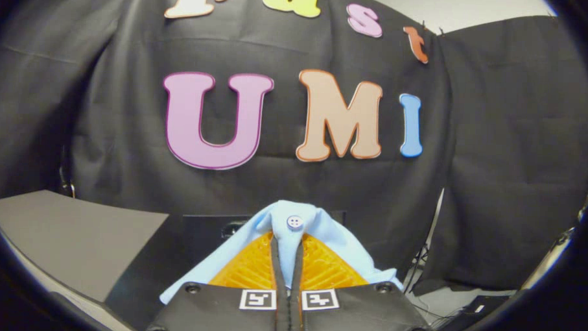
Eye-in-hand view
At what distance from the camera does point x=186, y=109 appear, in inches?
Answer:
Roughly 20.2 in.
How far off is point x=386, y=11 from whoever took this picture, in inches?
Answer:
27.2 in or so.
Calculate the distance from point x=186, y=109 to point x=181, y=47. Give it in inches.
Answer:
roughly 9.0 in
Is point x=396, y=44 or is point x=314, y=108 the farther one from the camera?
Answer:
Point x=396, y=44 is the farther one.
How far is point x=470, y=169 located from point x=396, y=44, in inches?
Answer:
It comes to 30.5 in.
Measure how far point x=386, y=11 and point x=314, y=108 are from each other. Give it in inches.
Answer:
Best guess: 30.3 in.
